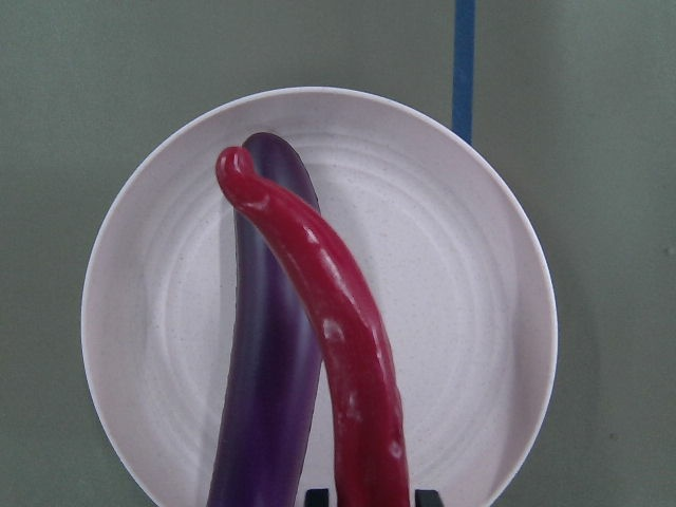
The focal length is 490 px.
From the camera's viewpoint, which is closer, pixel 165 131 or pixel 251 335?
pixel 251 335

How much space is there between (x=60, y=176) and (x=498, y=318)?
0.800 feet

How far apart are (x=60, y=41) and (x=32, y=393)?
19.7 centimetres

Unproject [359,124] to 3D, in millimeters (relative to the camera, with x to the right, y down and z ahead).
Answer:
(10, -62, 230)

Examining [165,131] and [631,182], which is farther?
[165,131]

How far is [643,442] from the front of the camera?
228 millimetres

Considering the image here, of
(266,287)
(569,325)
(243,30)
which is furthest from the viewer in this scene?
(243,30)

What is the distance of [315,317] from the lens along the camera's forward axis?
0.174 meters

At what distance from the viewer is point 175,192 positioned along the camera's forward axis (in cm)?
24.2

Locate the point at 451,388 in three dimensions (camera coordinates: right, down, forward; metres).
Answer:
(0.055, 0.065, 0.241)

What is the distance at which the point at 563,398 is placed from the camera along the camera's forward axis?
9.17 inches

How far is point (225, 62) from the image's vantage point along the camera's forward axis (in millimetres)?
261

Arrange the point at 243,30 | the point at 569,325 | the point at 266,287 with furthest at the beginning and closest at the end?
the point at 243,30 > the point at 569,325 > the point at 266,287

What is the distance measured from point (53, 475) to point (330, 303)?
214 mm

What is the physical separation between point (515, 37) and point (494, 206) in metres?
0.088

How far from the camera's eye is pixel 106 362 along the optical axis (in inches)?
9.38

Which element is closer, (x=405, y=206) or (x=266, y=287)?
(x=266, y=287)

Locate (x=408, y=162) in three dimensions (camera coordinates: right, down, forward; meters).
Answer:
(0.034, -0.045, 0.236)

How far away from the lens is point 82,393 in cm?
26.9

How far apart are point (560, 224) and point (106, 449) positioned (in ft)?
0.870

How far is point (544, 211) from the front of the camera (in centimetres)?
23.7

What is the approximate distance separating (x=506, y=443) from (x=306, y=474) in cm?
10.0

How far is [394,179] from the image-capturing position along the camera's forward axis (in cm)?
24.1
